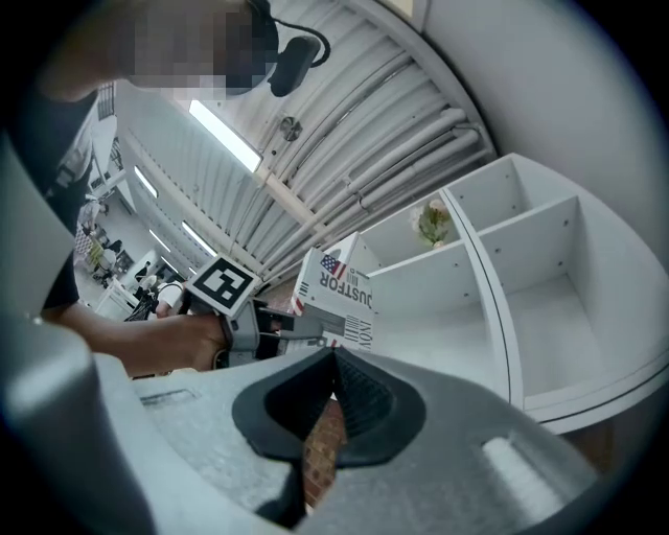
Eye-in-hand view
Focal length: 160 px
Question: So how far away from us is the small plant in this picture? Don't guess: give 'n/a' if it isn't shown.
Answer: Along the camera's viewing axis, the small plant is 18.6 in out.

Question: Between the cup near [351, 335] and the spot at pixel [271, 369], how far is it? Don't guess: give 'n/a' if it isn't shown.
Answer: n/a

